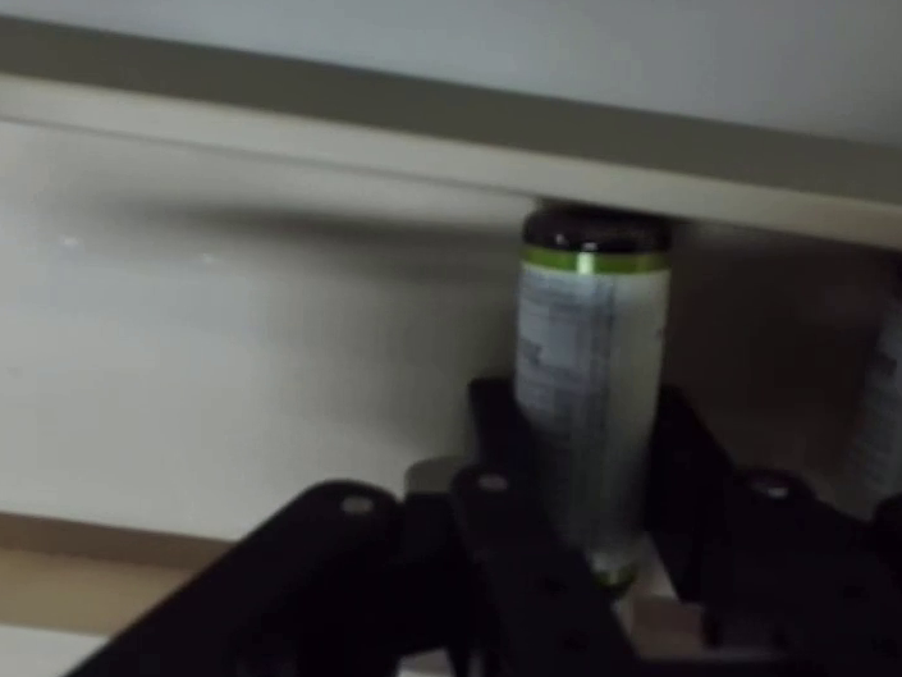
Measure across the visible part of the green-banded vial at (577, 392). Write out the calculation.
Actual span ~ 2.3 cm
Endpoints: (513, 388), (657, 398)
Span in the image = sqrt((657 - 513)**2 + (398 - 388)**2) = 144 px
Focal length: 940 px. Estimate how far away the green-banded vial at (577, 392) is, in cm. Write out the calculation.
Distance from the camera = focal length * actual span / span in the image = 940 * 2.3 / 144 = 15.0 cm
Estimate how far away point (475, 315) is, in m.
0.17
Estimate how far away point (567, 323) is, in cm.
14.7
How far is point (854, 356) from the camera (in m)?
0.17
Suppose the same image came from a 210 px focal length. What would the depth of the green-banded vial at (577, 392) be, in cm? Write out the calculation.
Distance from the camera = focal length * actual span / span in the image = 210 * 2.3 / 144 = 3.4 cm
